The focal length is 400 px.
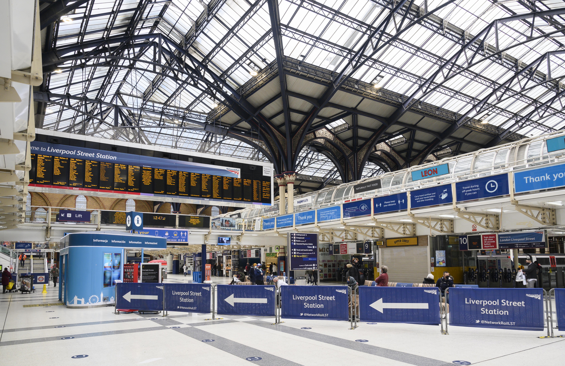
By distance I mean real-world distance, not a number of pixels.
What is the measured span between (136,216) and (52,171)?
16.6 ft

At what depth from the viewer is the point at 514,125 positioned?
40.6 metres

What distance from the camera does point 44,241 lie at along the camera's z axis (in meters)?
22.3

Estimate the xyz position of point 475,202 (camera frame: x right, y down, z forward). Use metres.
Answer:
(7.53, 0.76, 15.62)

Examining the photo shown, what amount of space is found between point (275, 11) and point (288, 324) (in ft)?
56.5

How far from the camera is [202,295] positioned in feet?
39.8

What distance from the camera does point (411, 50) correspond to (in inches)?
1081

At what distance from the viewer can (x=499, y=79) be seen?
3284cm

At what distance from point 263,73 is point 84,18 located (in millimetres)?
11456

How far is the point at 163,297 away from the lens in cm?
1265

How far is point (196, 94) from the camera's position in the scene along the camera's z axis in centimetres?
3238

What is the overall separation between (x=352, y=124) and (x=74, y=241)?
25773 mm

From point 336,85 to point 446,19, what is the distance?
26.0 feet

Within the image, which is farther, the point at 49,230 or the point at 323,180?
the point at 323,180

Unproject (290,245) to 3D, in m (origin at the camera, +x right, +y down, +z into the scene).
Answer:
(0.28, 2.30, 14.81)

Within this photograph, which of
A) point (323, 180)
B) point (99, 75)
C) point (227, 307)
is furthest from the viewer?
point (323, 180)

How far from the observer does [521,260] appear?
25.4m

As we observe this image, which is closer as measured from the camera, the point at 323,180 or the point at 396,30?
the point at 396,30

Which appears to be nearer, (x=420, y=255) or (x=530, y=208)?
(x=530, y=208)

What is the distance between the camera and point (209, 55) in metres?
27.5

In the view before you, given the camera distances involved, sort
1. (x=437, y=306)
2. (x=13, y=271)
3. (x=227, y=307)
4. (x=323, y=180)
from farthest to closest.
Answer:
(x=323, y=180) → (x=13, y=271) → (x=227, y=307) → (x=437, y=306)

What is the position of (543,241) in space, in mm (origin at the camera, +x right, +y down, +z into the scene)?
(11320, 2547, 17359)

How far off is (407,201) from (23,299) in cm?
2008
